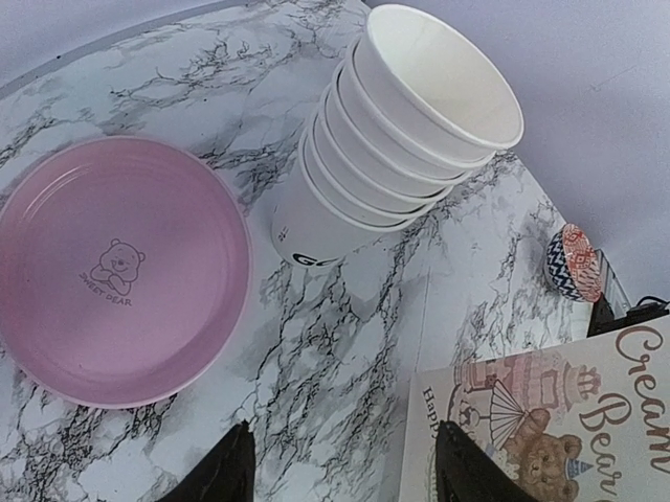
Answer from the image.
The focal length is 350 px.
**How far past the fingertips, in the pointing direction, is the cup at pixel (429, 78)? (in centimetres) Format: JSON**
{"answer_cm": 13.9}

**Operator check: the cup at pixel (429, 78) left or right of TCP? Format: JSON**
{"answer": "right"}

